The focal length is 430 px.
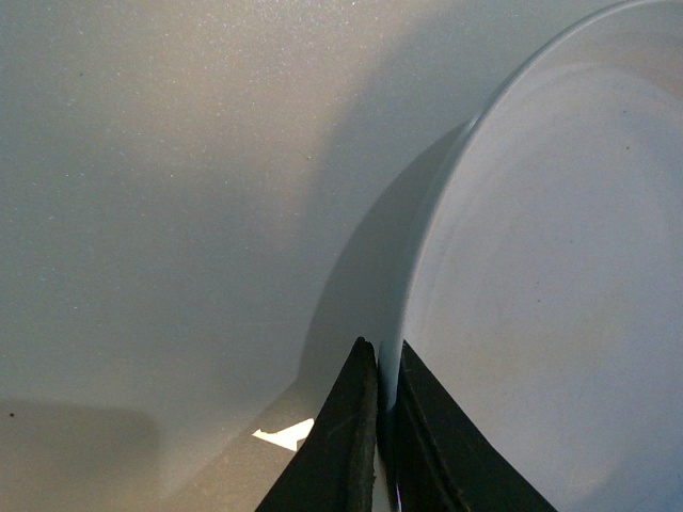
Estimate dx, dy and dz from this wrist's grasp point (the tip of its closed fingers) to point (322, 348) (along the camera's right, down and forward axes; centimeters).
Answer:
(-1.4, 0.1, 0.9)

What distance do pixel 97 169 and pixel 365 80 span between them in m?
0.069

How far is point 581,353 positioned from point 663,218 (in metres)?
0.058

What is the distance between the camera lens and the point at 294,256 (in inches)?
4.22

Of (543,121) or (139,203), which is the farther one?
(543,121)

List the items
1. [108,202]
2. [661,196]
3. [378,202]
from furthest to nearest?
1. [661,196]
2. [378,202]
3. [108,202]

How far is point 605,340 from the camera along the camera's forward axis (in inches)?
5.47

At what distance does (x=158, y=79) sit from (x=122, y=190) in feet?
0.086

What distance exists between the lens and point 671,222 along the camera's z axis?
0.483 feet

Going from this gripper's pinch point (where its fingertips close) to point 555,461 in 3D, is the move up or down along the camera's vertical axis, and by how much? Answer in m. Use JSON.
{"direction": "down", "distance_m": 0.041}

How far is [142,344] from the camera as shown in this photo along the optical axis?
0.097m

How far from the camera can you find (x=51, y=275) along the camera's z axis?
0.295 ft

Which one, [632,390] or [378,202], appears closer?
[378,202]

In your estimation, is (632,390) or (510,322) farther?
(632,390)

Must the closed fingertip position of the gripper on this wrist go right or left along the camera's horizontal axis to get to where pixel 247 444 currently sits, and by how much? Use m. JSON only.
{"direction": "left", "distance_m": 0.032}

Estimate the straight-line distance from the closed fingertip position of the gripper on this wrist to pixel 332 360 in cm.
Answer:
1.5

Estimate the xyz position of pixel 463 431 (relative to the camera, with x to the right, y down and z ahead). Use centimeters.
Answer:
(2.1, 2.8, 7.1)

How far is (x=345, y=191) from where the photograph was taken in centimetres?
11.1

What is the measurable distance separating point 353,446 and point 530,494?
0.087 feet

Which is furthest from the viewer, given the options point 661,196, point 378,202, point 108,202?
point 661,196

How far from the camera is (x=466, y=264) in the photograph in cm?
11.6

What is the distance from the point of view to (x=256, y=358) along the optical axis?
0.106m

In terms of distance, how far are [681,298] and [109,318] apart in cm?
18.3

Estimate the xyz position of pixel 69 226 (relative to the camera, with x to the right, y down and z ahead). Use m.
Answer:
(-0.058, -0.008, 0.091)

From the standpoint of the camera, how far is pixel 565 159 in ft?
0.420

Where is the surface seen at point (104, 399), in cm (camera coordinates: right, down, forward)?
(-5.3, 3.1, 9.4)

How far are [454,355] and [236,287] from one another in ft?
0.197
